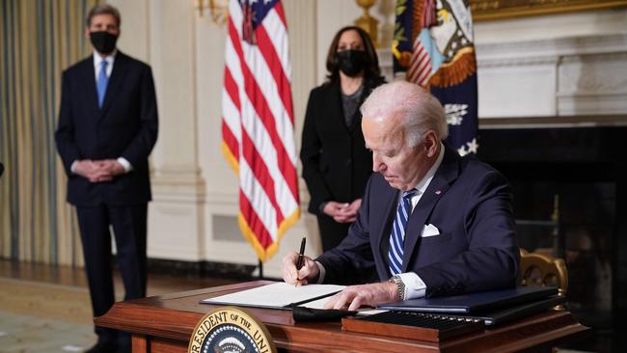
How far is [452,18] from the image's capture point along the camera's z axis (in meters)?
4.64

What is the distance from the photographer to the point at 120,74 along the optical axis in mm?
4684

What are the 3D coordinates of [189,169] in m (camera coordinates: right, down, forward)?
(-1.12, -0.07, 7.69)

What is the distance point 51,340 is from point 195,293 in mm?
3277

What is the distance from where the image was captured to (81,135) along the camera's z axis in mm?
4699

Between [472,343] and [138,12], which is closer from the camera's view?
[472,343]

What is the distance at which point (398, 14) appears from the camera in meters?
4.84

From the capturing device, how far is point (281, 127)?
5.13 meters

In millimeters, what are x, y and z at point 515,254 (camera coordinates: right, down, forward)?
(491, 189, 2068)

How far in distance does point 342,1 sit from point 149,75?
2.31 m

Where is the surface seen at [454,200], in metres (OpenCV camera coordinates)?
(0.38, 0.06, 2.28)

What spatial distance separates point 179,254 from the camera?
25.4 ft

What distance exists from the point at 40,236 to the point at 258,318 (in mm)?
7682

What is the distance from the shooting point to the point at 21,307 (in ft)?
20.9

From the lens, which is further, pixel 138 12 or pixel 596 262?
pixel 138 12

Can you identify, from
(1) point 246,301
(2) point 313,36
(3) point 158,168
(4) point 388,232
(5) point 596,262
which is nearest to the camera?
(1) point 246,301

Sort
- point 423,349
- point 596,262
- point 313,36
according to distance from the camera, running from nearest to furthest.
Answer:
point 423,349 < point 596,262 < point 313,36

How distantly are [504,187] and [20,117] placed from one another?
7563mm

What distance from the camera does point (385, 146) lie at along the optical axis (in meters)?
2.21

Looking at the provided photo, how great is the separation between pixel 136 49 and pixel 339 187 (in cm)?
428

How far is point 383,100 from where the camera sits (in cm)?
219

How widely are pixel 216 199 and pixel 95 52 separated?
9.87ft

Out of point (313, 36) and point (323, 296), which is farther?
point (313, 36)
